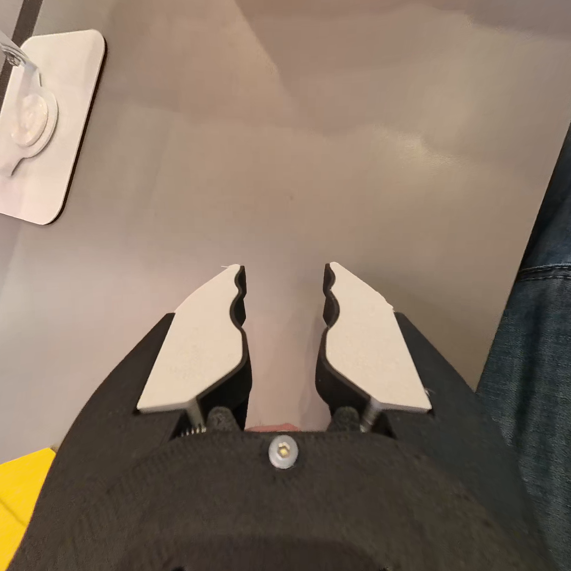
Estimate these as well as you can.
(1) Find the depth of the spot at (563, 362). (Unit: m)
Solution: 0.145
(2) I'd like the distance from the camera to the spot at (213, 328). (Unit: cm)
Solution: 8.4
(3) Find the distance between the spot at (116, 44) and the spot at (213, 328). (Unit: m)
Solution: 0.367
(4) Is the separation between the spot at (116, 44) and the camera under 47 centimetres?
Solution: yes
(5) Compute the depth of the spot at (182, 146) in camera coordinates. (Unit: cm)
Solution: 22.3
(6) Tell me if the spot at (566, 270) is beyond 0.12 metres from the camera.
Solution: yes
